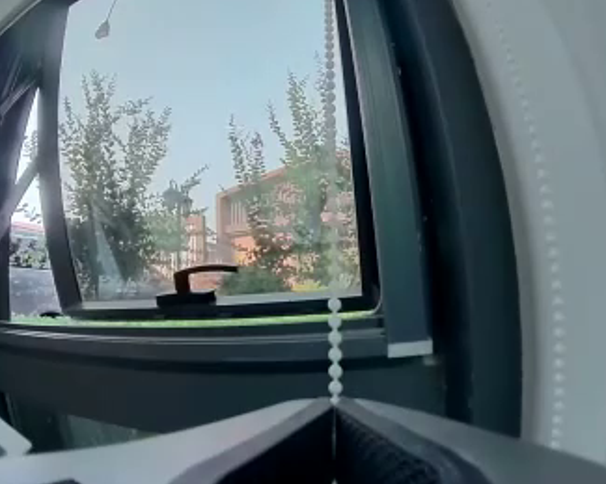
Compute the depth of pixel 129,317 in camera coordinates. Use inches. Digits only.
19.7
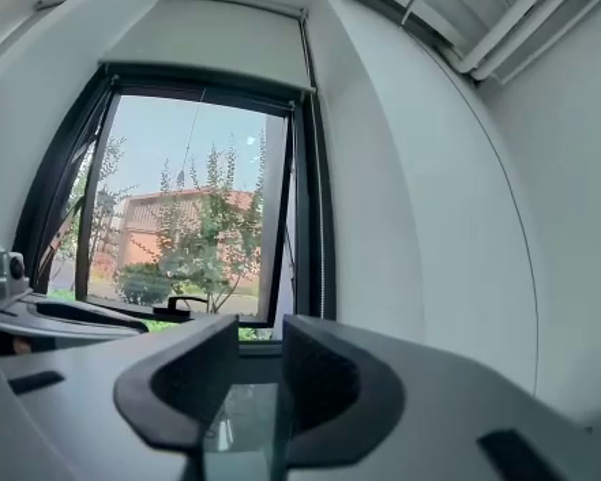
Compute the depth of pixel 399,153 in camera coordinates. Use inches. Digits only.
12.8
